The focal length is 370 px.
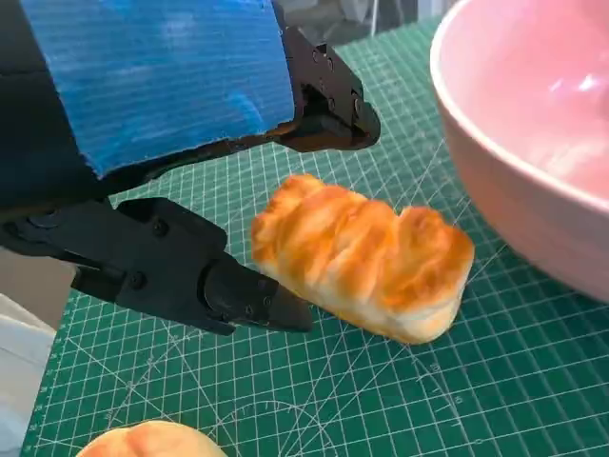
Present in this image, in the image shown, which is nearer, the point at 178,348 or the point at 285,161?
the point at 178,348

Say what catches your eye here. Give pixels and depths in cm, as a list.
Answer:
- striped bread (363, 258): 15.8 cm

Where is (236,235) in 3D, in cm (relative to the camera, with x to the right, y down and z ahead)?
(-4.4, 0.3, 24.8)

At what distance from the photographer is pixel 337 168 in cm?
26.4

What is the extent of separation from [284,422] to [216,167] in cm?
19.9

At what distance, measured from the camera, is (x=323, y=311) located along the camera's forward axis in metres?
0.198

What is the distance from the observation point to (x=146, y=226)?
8.2 centimetres

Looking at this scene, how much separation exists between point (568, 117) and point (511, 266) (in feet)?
0.327

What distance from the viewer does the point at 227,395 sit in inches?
7.19

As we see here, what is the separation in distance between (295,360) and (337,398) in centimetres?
2.8

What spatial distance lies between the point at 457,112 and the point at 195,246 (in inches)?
3.60

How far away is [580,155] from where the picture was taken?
0.686 feet

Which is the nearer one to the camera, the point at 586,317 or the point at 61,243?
the point at 61,243

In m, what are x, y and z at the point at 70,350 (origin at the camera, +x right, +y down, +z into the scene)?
(-0.139, 0.072, 0.222)

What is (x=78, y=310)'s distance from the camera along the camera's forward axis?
23.9cm

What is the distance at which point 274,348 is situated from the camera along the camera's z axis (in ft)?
0.629

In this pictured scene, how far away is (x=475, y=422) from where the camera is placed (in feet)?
0.492

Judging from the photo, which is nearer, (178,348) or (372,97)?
(178,348)
